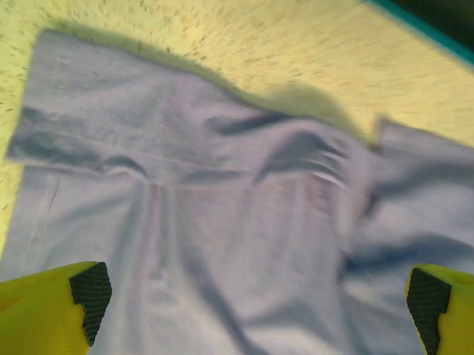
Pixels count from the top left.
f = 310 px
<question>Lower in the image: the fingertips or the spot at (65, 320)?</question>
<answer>The spot at (65, 320)</answer>
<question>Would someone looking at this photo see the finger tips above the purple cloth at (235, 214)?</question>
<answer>No</answer>
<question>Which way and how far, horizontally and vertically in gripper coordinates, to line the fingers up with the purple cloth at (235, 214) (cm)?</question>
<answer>Left: 1.6 cm and down: 7.0 cm</answer>
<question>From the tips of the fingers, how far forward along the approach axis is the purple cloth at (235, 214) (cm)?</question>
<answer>About 12.9 cm</answer>
